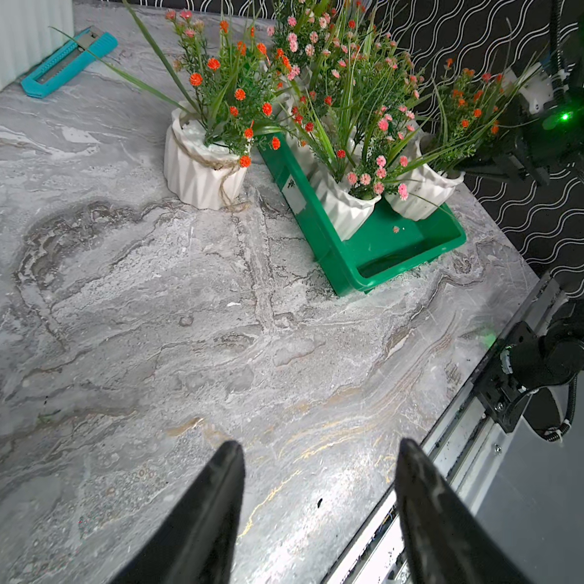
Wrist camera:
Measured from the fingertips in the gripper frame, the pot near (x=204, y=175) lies 12.4 centimeters to the left, 2.1 centimeters up and 29.1 centimeters forward.
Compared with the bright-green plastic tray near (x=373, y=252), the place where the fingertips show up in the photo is lower.
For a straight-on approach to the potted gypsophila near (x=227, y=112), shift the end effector 8.8 centimeters to the left and 7.8 centimeters up.
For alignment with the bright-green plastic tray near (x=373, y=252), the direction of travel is right.
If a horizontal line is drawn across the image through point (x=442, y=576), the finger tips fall above it.
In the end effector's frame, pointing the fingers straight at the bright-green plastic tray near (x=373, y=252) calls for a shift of 7.6 centimeters to the right and 10.1 centimeters down.
